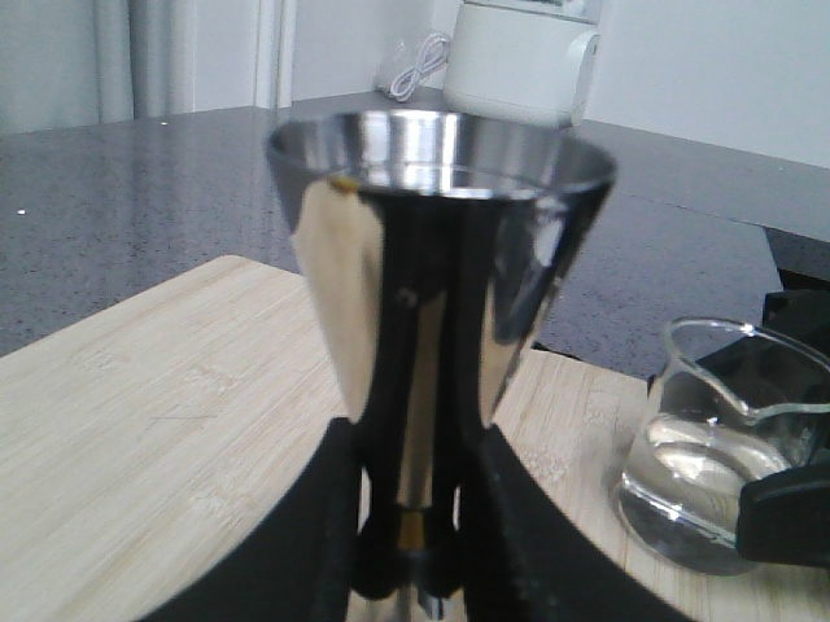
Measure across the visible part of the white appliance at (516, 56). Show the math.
Physical span: about 20.3 cm
Opposite edges: (453, 46), (591, 69)
Span in the image = sqrt((591 - 453)^2 + (69 - 46)^2) = 140 px
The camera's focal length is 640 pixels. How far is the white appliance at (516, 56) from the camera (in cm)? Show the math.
Depth = focal length * physical span / span in the image = 640 * 20.3 / 140 = 92.8 cm
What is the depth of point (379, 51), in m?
1.11
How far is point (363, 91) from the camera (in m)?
1.10
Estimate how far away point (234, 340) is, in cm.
26.5
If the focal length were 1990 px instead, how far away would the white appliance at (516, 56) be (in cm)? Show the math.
Depth = focal length * physical span / span in the image = 1990 * 20.3 / 140 = 288.6 cm
